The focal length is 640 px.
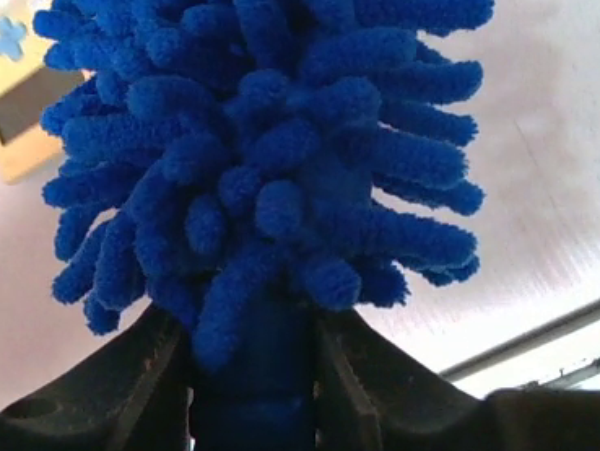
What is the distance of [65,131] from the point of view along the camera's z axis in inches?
4.75

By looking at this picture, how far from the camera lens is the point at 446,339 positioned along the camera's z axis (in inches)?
9.85

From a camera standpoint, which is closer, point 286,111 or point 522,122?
point 286,111

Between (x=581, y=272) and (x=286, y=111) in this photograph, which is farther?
(x=581, y=272)

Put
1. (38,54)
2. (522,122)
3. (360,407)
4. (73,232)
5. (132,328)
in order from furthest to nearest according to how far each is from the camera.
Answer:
1. (38,54)
2. (522,122)
3. (73,232)
4. (132,328)
5. (360,407)

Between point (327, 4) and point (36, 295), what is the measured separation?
0.867 feet

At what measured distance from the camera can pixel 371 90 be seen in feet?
0.362

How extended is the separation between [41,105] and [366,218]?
0.735ft

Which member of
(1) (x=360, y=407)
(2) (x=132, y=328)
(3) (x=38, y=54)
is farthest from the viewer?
(3) (x=38, y=54)

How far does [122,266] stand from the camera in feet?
0.378

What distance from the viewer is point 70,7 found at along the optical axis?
135mm

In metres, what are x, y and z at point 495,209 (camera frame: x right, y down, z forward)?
(0.071, -0.006, 0.237)

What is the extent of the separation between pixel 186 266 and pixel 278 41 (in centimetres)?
4.3

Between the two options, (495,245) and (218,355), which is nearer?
(218,355)

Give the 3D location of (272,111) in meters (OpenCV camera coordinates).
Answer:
(-0.005, -0.020, 0.110)

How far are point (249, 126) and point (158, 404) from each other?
5.1cm

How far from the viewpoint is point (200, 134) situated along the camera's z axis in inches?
4.37

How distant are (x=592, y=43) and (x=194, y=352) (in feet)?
0.589

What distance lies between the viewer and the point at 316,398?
11.9cm

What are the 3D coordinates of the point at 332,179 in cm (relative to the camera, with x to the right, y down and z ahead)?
(0.6, -0.8, 11.2)

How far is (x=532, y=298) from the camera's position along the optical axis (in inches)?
9.33

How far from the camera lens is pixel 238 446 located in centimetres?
11.2

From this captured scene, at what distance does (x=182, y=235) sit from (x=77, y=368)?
0.032 m
